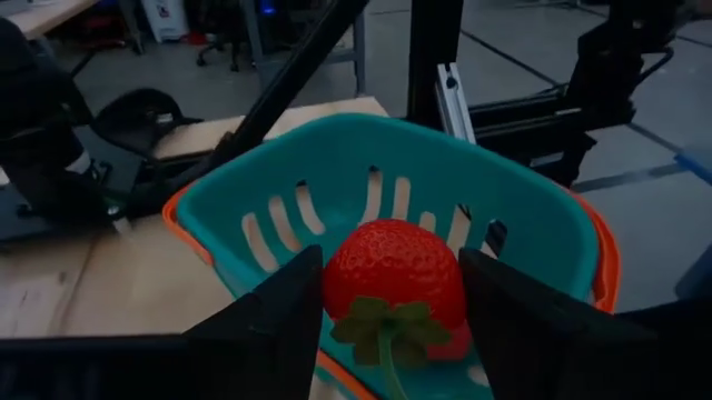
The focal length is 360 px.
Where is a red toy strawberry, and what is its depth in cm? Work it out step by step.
Position in the image: (394, 290)
Edges: (339, 248), (445, 343)
Size in pixels = sqrt((445 - 339)^2 + (343 - 248)^2) = 142 px
True size ≈ 3.7 cm
Distance = focal length * true size / size in pixels = 360 * 3.7 / 142 = 9.4 cm
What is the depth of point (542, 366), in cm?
6.5
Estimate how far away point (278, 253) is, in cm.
28.7
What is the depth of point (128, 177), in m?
0.352
